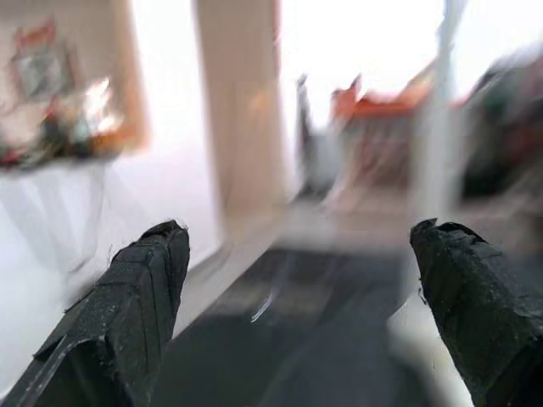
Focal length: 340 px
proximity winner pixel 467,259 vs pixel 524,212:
Pixel 467,259
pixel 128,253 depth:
8.3 cm
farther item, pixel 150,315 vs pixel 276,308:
Pixel 276,308
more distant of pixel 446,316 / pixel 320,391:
Pixel 320,391
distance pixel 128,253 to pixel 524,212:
84.0 cm
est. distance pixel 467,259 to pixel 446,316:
1.6 cm
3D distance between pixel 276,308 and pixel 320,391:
16.2 cm
